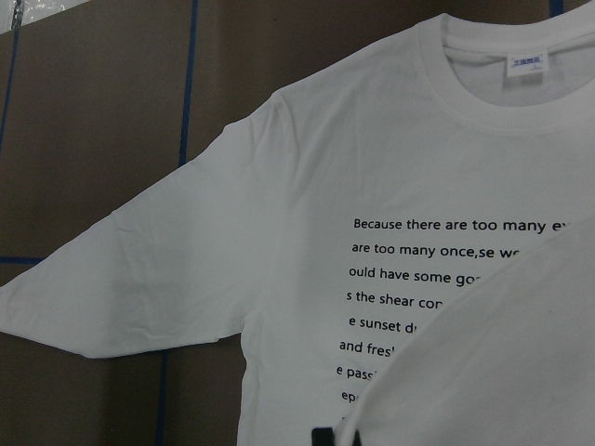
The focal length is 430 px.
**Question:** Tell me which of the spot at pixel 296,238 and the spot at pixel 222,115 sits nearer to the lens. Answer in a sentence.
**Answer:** Between the spot at pixel 296,238 and the spot at pixel 222,115, the one more in the foreground is the spot at pixel 296,238.

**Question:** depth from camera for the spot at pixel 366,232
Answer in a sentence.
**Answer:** The spot at pixel 366,232 has a depth from the camera of 40.0 cm.

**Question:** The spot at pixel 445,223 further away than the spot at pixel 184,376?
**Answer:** No

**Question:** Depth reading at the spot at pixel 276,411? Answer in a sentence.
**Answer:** In this image, the depth of the spot at pixel 276,411 is roughly 41.2 cm.

